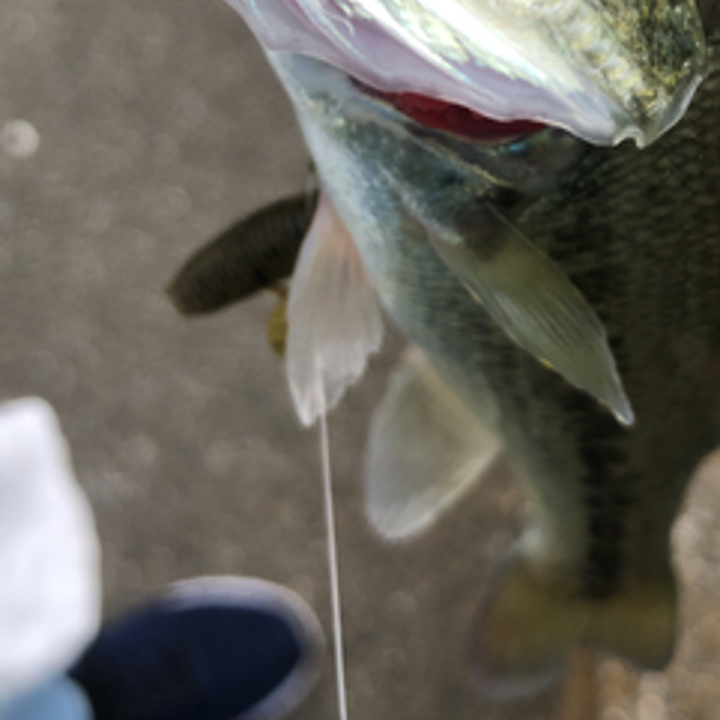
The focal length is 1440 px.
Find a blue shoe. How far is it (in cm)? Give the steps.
Location: (198, 667)
Endpoints: (94, 712), (315, 619)
Apparent span = √((315 − 94)² + (712 − 619)²) = 240 px
Physical span ≈ 17.0 cm
Distance from the camera = focal length × physical span / apparent span = 1440 × 17.0 / 240 = 102.0 cm
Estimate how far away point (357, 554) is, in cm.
103.1
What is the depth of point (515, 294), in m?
0.45
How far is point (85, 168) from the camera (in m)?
1.11
